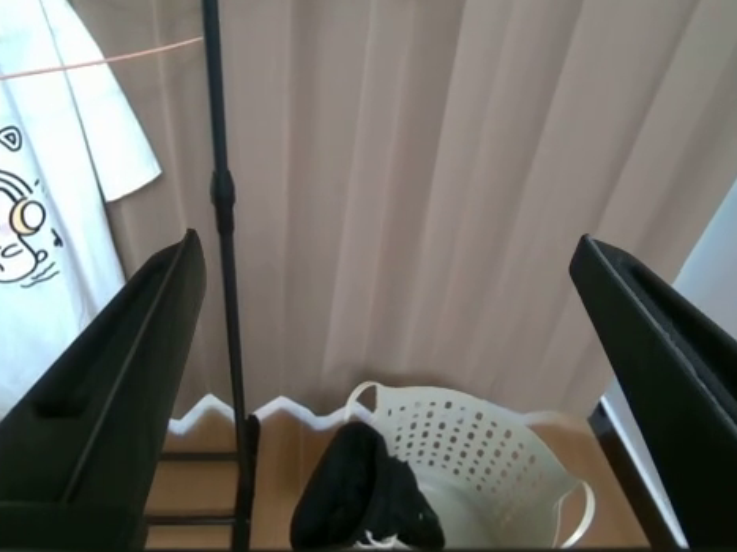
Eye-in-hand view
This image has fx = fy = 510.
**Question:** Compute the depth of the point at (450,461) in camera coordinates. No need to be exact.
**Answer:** 122 cm.

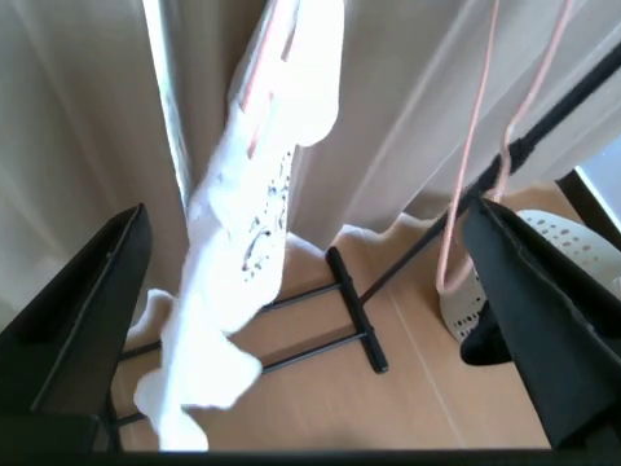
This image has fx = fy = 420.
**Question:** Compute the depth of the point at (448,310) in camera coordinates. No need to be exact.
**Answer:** 130 cm.

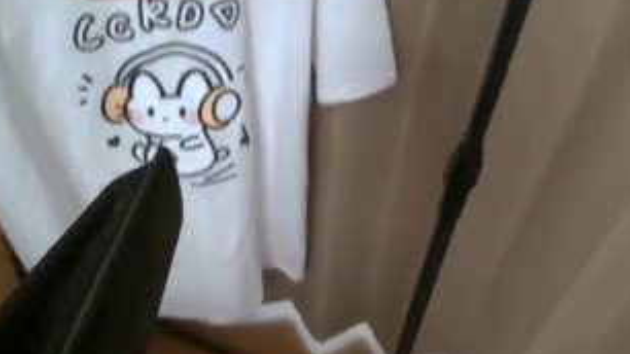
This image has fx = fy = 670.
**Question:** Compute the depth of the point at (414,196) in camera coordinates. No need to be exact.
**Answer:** 104 cm.

